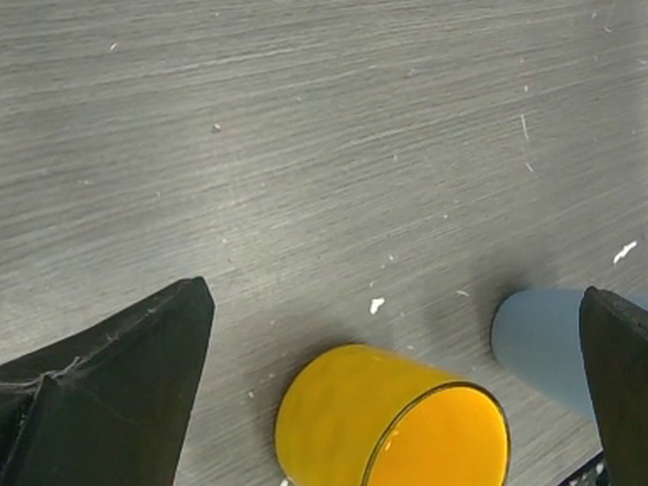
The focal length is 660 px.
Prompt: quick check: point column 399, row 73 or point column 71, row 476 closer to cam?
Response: Point column 71, row 476

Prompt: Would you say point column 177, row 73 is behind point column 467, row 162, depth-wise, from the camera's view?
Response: No

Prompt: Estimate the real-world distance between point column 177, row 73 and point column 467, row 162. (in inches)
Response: ~7.0 inches

